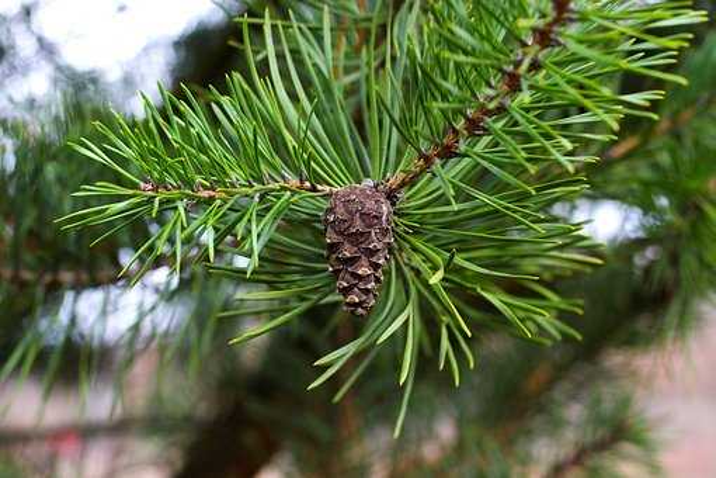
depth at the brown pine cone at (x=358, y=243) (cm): 46
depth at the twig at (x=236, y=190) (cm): 45
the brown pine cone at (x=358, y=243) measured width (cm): 2
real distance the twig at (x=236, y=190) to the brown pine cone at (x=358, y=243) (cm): 4
